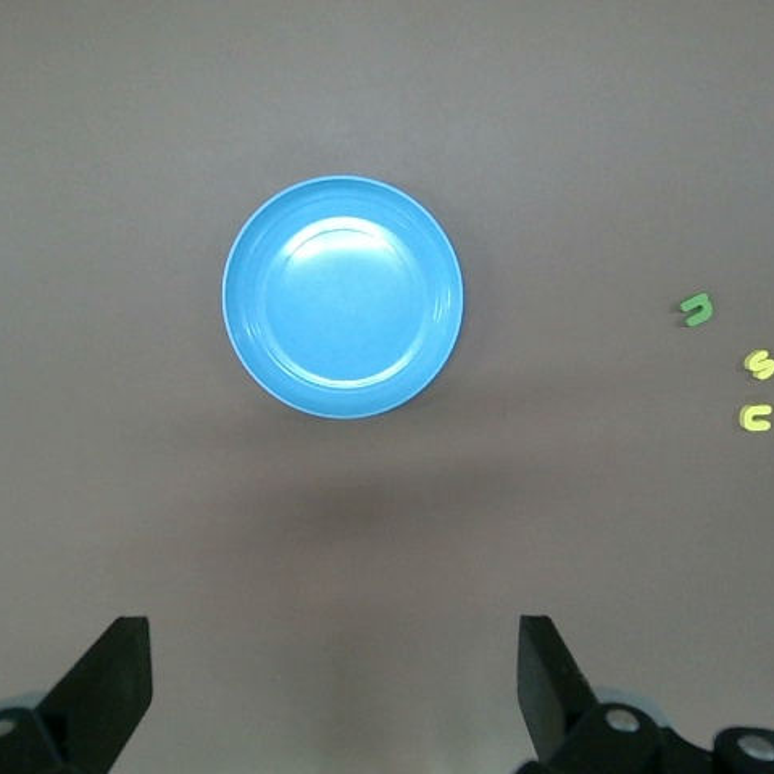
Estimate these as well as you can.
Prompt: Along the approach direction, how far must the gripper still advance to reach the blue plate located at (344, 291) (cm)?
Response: Close to 37.6cm.

